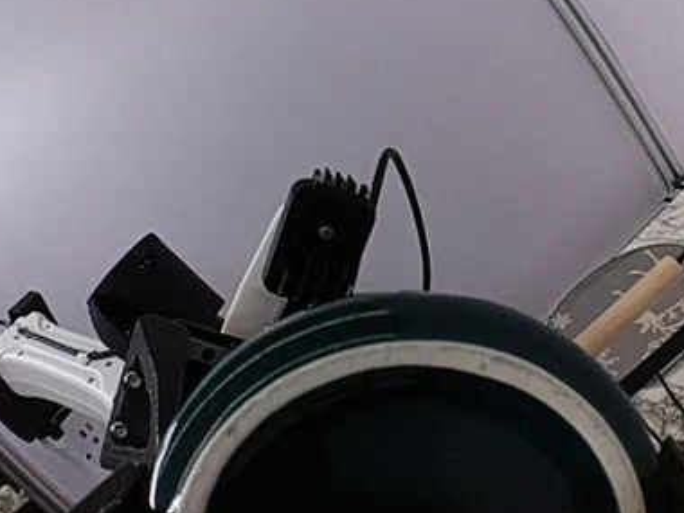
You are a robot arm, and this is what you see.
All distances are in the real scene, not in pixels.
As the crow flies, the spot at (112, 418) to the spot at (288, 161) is 57.4 cm.
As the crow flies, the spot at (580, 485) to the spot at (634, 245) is 76.9 cm.
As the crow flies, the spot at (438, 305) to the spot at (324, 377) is 1.8 cm.
